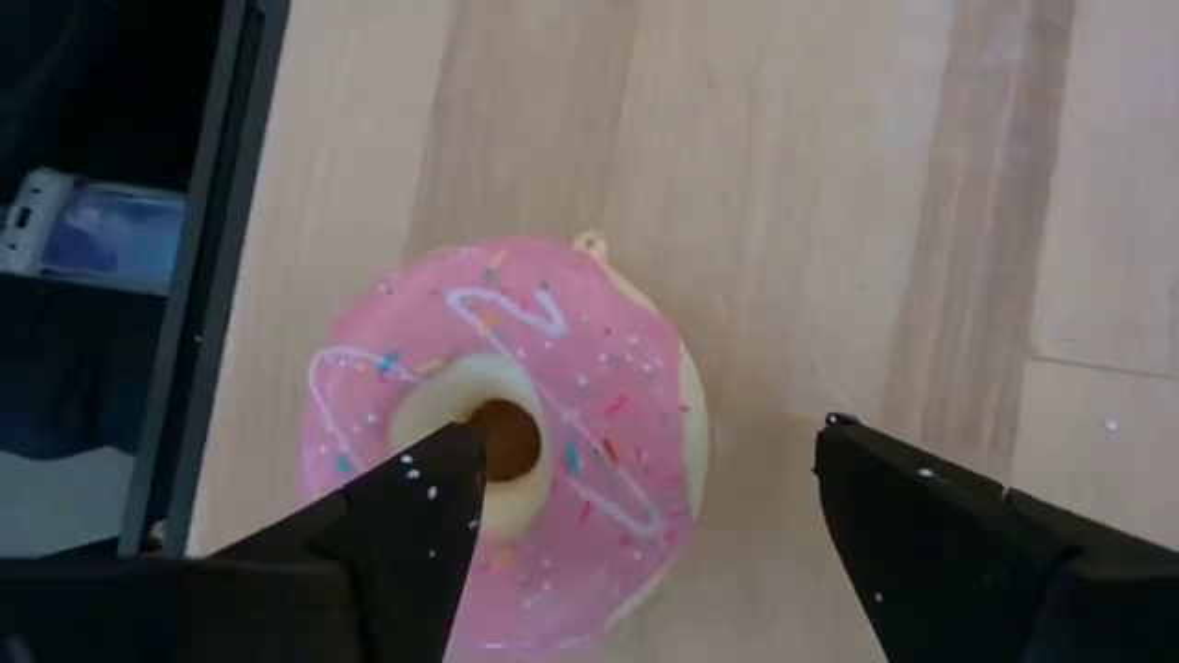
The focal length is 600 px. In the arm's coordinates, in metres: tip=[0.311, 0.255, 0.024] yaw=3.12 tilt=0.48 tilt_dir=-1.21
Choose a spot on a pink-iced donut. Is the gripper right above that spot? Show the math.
Pink-iced donut: at (509, 323)
Spot straight below the gripper: (649, 435)
Gap right in the picture ~ -0.024 m
Gap up in the picture ~ 0.020 m
Picture right, in the arm's axes = (cos(yaw), sin(yaw)) = (cos(3.12), sin(3.12)) = (-1.000, 0.022)
Picture up, in the arm's axes = (-sin(yaw), cos(yaw)) = (-0.022, -1.000)
Move = gap right * picture right + gap up * picture up = -0.024 * (-1.000, 0.022) + 0.020 * (-0.022, -1.000) = (0.024, -0.021) m
Goal = tip + move = (0.311, 0.255) + (0.024, -0.021) = (0.335, 0.234) m
Length of the move = sqrt(0.024**2 + (-0.021)**2) = 0.032 m
Lined up (within 0.02 m)? 0.032 >= 0.02, so no
